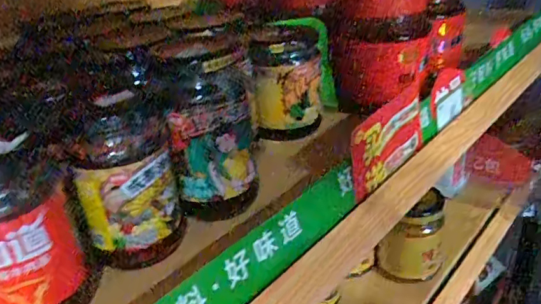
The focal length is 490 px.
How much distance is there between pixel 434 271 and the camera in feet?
1.875

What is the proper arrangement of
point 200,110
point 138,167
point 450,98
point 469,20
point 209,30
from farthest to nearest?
point 469,20, point 450,98, point 209,30, point 200,110, point 138,167

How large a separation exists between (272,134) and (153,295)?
18.5 cm

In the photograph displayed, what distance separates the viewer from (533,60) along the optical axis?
0.620 metres

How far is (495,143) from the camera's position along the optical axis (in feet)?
2.250

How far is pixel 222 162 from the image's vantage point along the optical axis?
1.020ft

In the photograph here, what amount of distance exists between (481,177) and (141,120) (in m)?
0.610

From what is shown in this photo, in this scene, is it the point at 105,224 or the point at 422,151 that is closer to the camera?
the point at 105,224

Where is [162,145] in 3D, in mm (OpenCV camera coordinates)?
(-65, -4, 292)

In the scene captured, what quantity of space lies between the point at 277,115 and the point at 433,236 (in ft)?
0.826

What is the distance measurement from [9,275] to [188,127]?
0.405 ft

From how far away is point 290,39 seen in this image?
409 mm

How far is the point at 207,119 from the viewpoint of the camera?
29.7cm

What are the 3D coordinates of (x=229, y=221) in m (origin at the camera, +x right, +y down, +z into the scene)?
(-0.028, 0.048, 0.337)

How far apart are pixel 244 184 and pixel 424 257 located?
1.061 feet

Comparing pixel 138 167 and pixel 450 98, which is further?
pixel 450 98

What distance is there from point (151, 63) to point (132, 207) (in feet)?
0.281

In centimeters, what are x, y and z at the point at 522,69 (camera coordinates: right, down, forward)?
(30.0, -9.9, 58.0)

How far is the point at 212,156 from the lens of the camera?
0.308 meters

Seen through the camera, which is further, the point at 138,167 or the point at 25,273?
the point at 138,167

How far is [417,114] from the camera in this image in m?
0.403

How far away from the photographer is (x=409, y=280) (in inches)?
22.57

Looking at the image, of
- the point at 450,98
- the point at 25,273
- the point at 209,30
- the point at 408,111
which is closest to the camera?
the point at 25,273
